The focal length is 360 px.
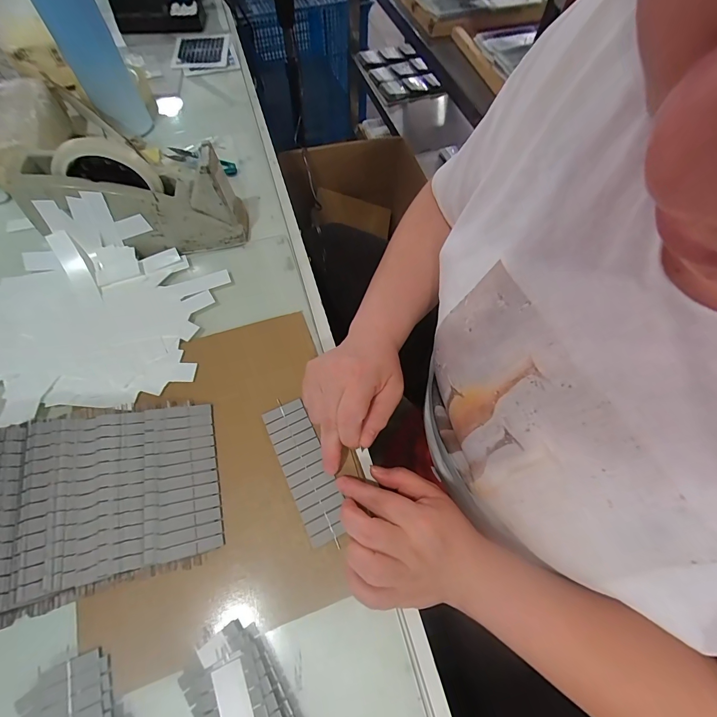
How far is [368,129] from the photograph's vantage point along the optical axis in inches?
60.04

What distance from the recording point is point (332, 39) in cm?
141.9

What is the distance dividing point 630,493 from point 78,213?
53.2 centimetres

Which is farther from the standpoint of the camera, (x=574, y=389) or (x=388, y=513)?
(x=388, y=513)

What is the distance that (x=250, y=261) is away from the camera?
44.4 centimetres

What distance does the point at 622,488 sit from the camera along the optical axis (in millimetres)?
205

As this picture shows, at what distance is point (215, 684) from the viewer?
0.835 feet

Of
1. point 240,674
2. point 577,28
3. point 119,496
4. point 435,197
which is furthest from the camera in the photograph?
point 435,197

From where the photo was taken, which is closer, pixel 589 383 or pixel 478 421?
pixel 589 383

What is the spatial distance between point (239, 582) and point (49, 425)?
200 millimetres

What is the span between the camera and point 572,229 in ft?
0.727

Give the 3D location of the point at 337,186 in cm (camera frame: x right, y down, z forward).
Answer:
(-5.6, -46.8, 99.2)

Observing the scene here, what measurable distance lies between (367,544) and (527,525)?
0.380 ft

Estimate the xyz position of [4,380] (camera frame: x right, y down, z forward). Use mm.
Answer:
(-349, 22, 359)

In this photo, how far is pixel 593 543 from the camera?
8.83 inches

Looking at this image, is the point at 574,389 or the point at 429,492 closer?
the point at 574,389

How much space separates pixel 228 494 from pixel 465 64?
1.080 meters

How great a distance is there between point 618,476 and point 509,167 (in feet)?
0.696

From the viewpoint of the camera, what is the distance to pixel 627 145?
0.192 metres

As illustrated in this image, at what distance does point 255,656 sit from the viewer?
10.32 inches

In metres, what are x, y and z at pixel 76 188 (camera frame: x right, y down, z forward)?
(-0.285, -0.172, 0.369)

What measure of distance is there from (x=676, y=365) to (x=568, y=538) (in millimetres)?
127

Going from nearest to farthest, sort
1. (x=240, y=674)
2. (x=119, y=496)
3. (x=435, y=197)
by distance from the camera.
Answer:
(x=240, y=674), (x=119, y=496), (x=435, y=197)
